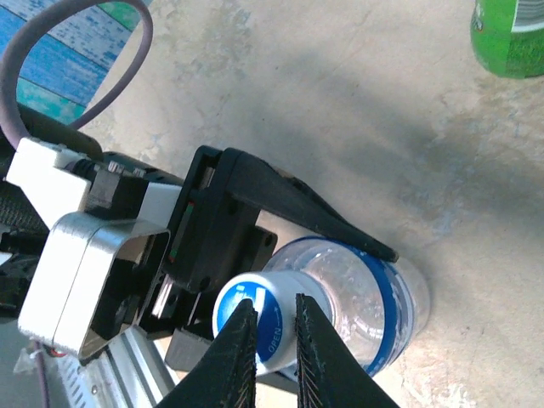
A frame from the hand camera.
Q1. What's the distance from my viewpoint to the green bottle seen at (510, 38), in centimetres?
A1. Approx. 19.0 centimetres.

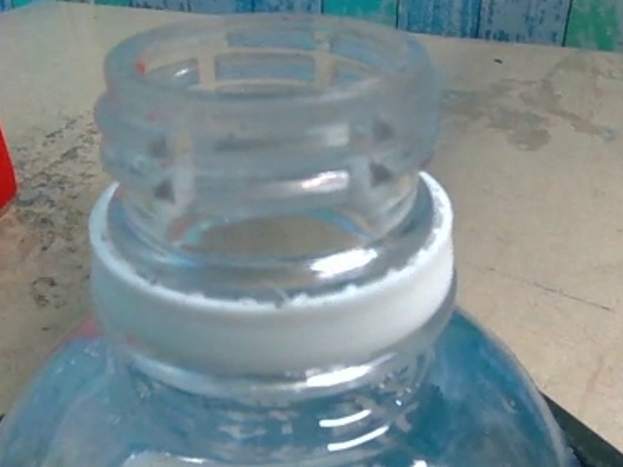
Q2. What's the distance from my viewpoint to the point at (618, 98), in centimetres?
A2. Approx. 46.9 centimetres.

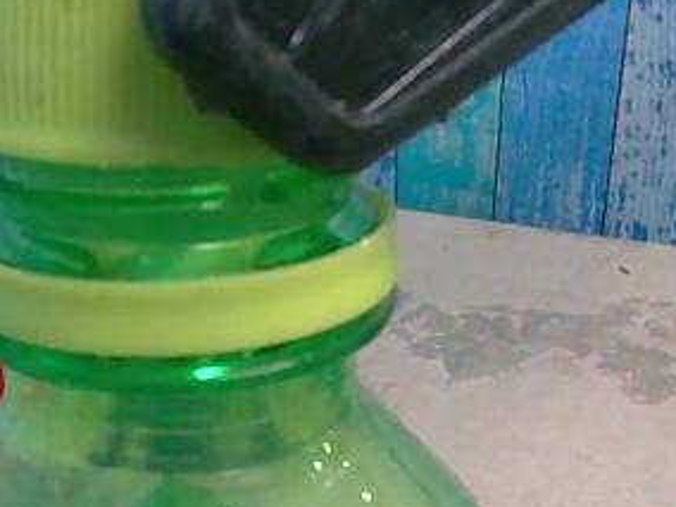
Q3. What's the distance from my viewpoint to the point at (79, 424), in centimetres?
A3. Approx. 6.8 centimetres.

